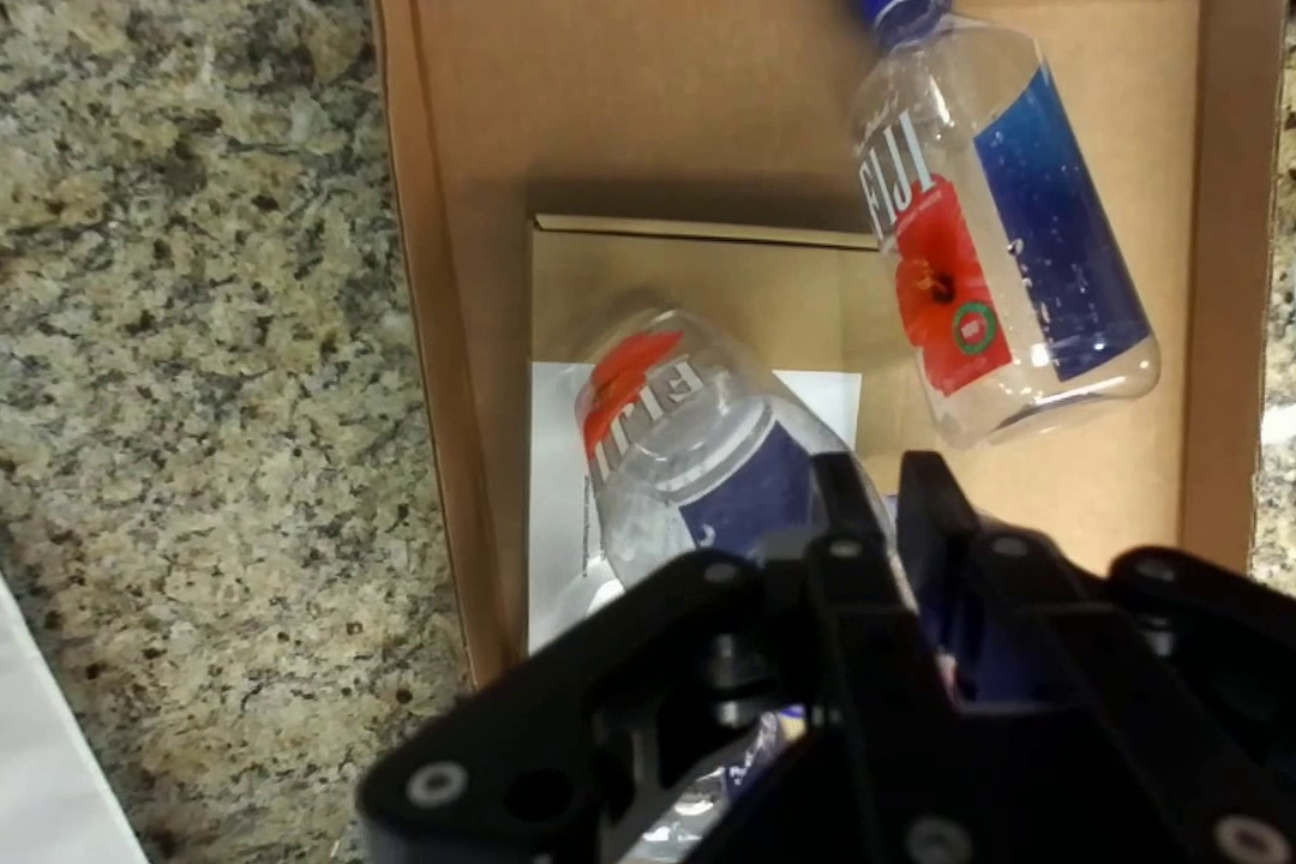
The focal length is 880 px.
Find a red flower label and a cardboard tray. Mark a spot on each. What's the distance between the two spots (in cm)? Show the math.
Red flower label: pixel (948, 316), depth ≈ 27.8 cm
Cardboard tray: pixel (634, 109), depth ≈ 33.4 cm
Gap across the image ≈ 13.6 cm
Depth gap = 33.4 - 27.8 = 5.6 cm
Straight-line distance = √(gap across the image² + depth gap²) = √(13.6² + 5.6²) = 14.7 cm
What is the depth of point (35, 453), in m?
0.331
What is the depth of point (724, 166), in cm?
34.4
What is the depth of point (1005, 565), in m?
0.123
